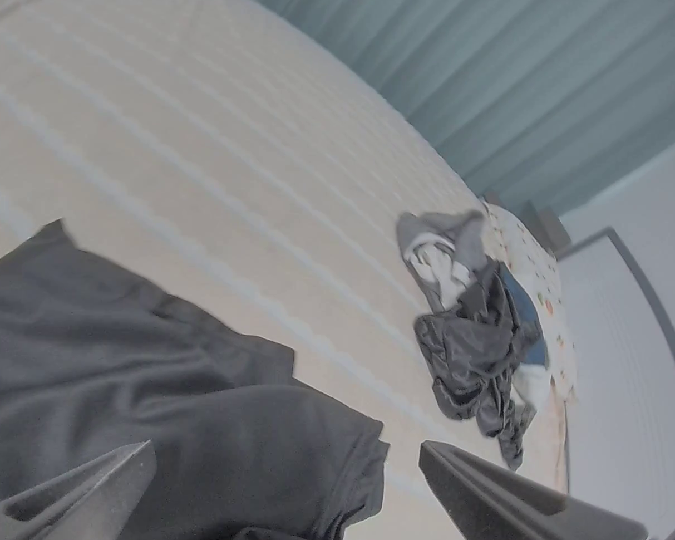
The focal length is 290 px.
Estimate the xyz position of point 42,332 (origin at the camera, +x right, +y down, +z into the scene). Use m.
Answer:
(-0.162, 0.030, 0.106)

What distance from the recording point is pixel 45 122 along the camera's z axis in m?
0.173

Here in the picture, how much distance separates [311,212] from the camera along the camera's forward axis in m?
0.352

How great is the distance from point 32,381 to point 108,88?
0.327 m

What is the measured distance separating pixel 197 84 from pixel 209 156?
0.164 meters

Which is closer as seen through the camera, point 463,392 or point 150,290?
point 150,290

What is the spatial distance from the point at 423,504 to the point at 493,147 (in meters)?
1.563

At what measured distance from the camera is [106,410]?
0.368 feet

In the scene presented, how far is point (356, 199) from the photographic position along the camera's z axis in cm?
44.7

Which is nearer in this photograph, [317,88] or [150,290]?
[150,290]

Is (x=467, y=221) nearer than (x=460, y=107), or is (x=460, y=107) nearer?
(x=467, y=221)

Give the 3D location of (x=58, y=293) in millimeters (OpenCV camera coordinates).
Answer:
(-164, 9, 122)

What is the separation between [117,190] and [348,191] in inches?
12.50

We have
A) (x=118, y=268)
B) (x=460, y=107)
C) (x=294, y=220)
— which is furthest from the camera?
(x=460, y=107)

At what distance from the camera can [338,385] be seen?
9.90 inches

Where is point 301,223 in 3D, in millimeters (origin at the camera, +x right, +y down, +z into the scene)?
(-40, -53, 329)

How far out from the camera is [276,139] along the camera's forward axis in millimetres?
391

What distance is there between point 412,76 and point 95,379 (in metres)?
1.564

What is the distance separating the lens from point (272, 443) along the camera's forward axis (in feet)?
0.544

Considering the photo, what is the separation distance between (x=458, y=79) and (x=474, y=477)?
156.6 cm

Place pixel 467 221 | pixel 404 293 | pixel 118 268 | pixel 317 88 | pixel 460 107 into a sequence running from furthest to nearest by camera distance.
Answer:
pixel 460 107 → pixel 317 88 → pixel 467 221 → pixel 404 293 → pixel 118 268

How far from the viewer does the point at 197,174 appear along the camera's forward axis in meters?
0.264

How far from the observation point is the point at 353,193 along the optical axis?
0.449 metres
